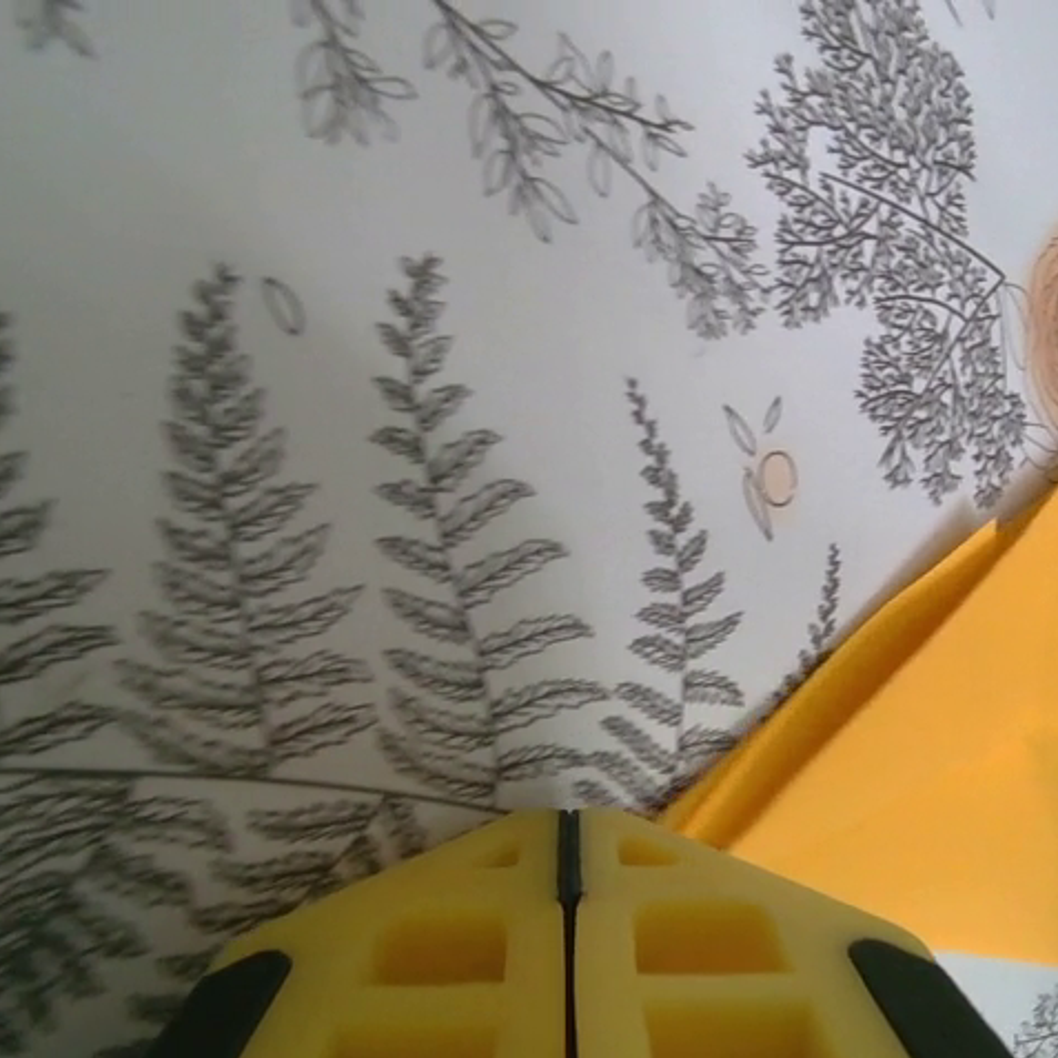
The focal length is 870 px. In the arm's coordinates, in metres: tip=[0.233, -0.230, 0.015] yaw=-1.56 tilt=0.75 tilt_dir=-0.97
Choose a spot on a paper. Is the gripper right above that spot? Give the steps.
Paper: pixel (943, 755)
Where the gripper would land: (549, 840)
Offset right in the image ≈ 0.078 m
Offset up in the image ≈ -0.006 m, after correcting for the viewing angle (in raw pixels, the point is above the landing spot)
Image right, in the arm's axes = (cos(yaw), sin(yaw)) = (cos(-1.56), sin(-1.56)) = (0.011, -1.000)
Image up, in the arm's axes = (-sin(yaw), cos(yaw)) = (1.000, 0.011)
Move = offset right × image right + offset up × image up = 0.078 × (0.011, -1.000) + (-0.006) × (1.000, 0.011) = (-0.005, -0.078) m
Goal = tip + move = (0.233, -0.230) + (-0.005, -0.078) = (0.228, -0.308) m
Length of the move = √((-0.005)² + (-0.078)²) = 0.078 m
Lined up (within 0.02 m)? 0.078 ≥ 0.02, so no
